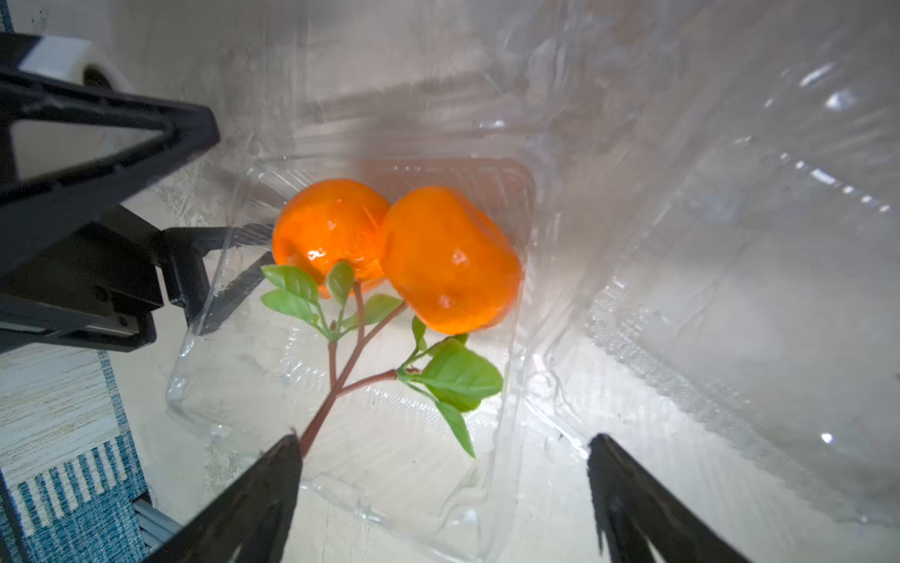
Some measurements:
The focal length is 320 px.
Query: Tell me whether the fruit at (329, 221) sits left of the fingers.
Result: yes
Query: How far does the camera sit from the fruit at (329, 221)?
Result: 15.2 cm
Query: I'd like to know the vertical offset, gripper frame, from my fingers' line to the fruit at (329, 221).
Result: 4.3 cm up
